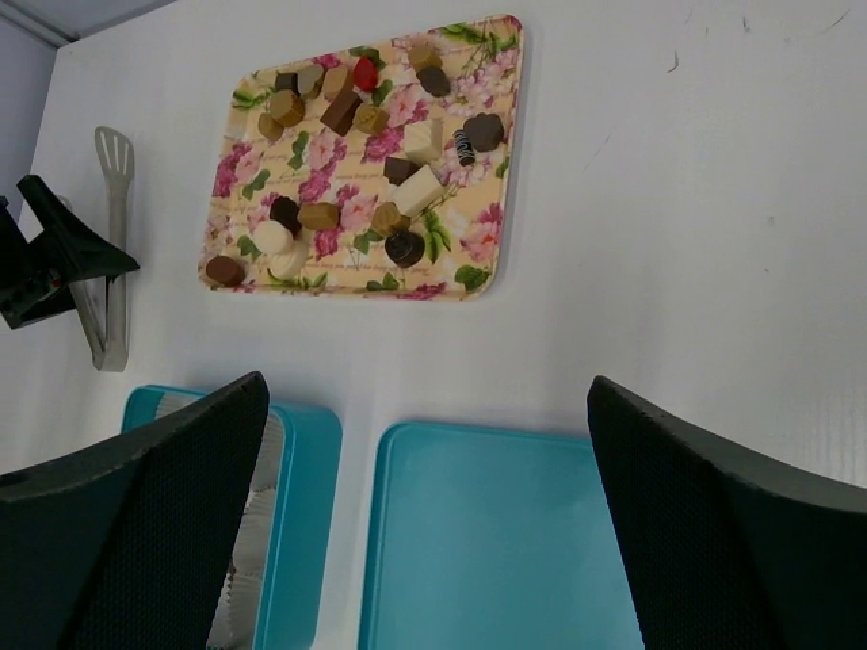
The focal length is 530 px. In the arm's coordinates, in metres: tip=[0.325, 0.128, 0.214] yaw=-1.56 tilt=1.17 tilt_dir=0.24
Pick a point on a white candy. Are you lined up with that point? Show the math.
White candy: pixel (413, 195)
Going straight down, the gripper lands at: (587, 424)
Error right in the picture ≈ -0.106 m
Error up in the picture ≈ 0.163 m
Picture right, in the arm's axes = (cos(yaw), sin(yaw)) = (cos(-1.56), sin(-1.56)) = (0.011, -1.000)
Picture up, in the arm's axes = (-sin(yaw), cos(yaw)) = (1.000, 0.011)
Move = error right * picture right + error up * picture up = -0.106 * (0.011, -1.000) + 0.163 * (1.000, 0.011) = (0.162, 0.108) m
New position = tip + move = (0.325, 0.128) + (0.162, 0.108) = (0.487, 0.236) m
Distance to move = sqrt(0.162^2 + 0.108^2) = 0.195 m
Lined up (within 0.02 m)? 0.195 >= 0.02, so no
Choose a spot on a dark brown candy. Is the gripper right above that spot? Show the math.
Dark brown candy: pixel (404, 247)
Going straight down, the gripper lands at: (587, 424)
Error right in the picture ≈ -0.116 m
Error up in the picture ≈ 0.127 m
Picture right, in the arm's axes = (cos(yaw), sin(yaw)) = (cos(-1.56), sin(-1.56)) = (0.011, -1.000)
Picture up, in the arm's axes = (-sin(yaw), cos(yaw)) = (1.000, 0.011)
Move = error right * picture right + error up * picture up = -0.116 * (0.011, -1.000) + 0.127 * (1.000, 0.011) = (0.126, 0.117) m
New position = tip + move = (0.325, 0.128) + (0.126, 0.117) = (0.451, 0.245) m
Distance to move = sqrt(0.126^2 + 0.117^2) = 0.172 m
Lined up (within 0.02 m)? 0.172 >= 0.02, so no
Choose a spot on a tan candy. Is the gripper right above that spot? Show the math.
Tan candy: pixel (320, 215)
Going straight down, the gripper lands at: (587, 424)
Error right in the picture ≈ -0.191 m
Error up in the picture ≈ 0.166 m
Picture right, in the arm's axes = (cos(yaw), sin(yaw)) = (cos(-1.56), sin(-1.56)) = (0.011, -1.000)
Picture up, in the arm's axes = (-sin(yaw), cos(yaw)) = (1.000, 0.011)
Move = error right * picture right + error up * picture up = -0.191 * (0.011, -1.000) + 0.166 * (1.000, 0.011) = (0.164, 0.193) m
New position = tip + move = (0.325, 0.128) + (0.164, 0.193) = (0.489, 0.321) m
Distance to move = sqrt(0.164^2 + 0.193^2) = 0.253 m
Lined up (within 0.02 m)? 0.253 >= 0.02, so no
